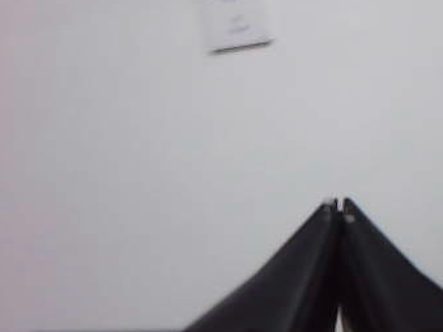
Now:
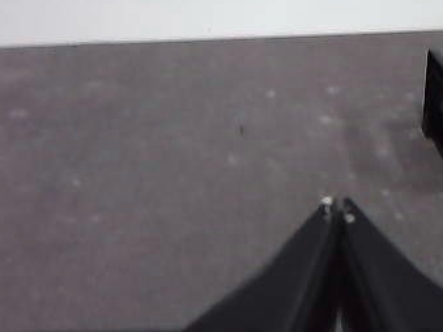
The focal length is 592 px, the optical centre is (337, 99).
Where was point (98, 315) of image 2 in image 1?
out of view
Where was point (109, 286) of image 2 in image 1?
out of view
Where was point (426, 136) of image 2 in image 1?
out of view
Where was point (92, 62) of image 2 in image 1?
out of view
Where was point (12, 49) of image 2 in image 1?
out of view
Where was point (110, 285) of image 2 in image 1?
out of view
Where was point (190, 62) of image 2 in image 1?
out of view
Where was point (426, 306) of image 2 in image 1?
on the gripper
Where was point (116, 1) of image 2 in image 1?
out of view
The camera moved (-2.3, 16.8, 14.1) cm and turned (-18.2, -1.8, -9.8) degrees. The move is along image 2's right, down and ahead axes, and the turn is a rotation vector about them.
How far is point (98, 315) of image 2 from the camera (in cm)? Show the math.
In image 1: out of view, so can't triangulate
Depth: about 32.8 cm
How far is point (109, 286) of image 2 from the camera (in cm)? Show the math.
In image 1: out of view, so can't triangulate
Depth: about 34.8 cm
